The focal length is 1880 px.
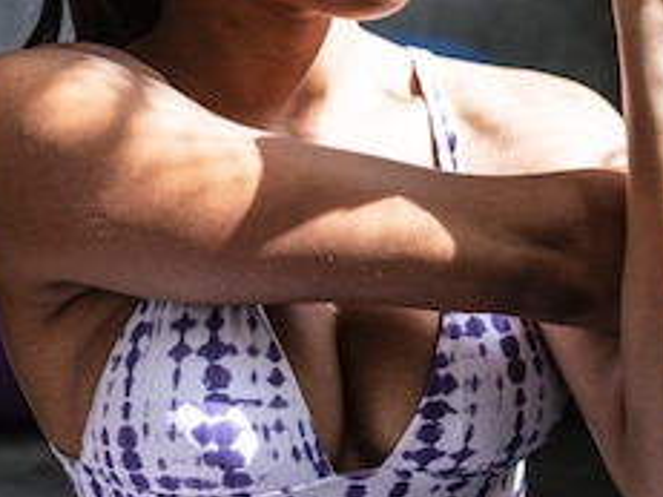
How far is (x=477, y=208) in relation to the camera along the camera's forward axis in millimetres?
1135

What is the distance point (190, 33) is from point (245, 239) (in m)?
0.26

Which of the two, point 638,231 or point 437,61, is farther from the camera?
point 437,61

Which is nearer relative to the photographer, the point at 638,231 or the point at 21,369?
the point at 638,231

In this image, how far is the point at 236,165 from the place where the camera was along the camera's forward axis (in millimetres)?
1139

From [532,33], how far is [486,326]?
10.8 feet

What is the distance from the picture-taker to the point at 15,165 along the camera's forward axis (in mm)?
1181

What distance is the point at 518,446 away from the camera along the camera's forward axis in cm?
125

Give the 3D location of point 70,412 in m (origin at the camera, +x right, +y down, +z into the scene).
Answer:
(-0.17, 0.11, 1.24)

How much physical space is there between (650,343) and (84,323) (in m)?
0.37

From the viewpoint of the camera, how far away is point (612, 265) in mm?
1143

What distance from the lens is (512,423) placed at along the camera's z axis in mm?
1236

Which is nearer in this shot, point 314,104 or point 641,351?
point 641,351

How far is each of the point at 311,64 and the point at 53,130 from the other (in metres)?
0.25

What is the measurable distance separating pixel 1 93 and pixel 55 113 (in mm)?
43

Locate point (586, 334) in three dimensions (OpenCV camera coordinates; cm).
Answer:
(17, 6, 122)

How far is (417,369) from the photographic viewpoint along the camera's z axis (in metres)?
1.22

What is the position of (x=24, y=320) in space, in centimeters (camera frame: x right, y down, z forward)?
(-20, 5, 126)

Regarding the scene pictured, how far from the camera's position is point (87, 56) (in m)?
1.22

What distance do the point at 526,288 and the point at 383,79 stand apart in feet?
0.98

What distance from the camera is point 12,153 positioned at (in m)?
1.18
